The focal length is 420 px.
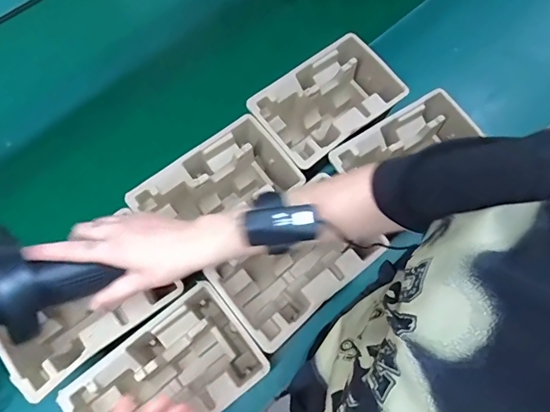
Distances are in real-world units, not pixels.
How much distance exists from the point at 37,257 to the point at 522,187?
39.4 cm

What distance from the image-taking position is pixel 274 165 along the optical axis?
2.192 feet

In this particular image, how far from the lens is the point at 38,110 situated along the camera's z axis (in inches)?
36.49

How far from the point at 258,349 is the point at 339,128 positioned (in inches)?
13.55

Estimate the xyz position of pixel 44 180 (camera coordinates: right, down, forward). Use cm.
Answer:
(-52.9, -5.9, 95.8)

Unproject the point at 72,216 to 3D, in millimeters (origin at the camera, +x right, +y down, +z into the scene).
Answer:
(-479, 25, 993)

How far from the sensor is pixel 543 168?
0.257 m

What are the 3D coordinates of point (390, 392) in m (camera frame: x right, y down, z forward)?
(0.074, 0.120, 0.271)

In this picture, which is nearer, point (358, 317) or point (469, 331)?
point (469, 331)

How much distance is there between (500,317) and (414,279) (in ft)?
0.262

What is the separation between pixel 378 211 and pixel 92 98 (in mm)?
824

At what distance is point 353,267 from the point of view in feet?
1.879

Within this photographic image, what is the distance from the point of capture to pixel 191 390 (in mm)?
592

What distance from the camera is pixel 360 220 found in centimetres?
42.3

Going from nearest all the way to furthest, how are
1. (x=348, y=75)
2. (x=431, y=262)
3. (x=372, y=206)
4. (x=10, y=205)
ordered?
(x=431, y=262), (x=372, y=206), (x=348, y=75), (x=10, y=205)

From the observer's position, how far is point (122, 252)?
0.401 metres

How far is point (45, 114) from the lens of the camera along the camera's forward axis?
3.061 ft

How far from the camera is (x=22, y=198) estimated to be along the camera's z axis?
3.008 ft

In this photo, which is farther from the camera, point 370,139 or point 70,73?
point 70,73

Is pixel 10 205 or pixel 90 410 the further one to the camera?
pixel 10 205

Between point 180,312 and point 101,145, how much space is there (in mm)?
620

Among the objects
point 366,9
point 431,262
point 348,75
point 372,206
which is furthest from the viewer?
point 366,9

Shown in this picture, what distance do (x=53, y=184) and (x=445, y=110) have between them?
0.850 metres
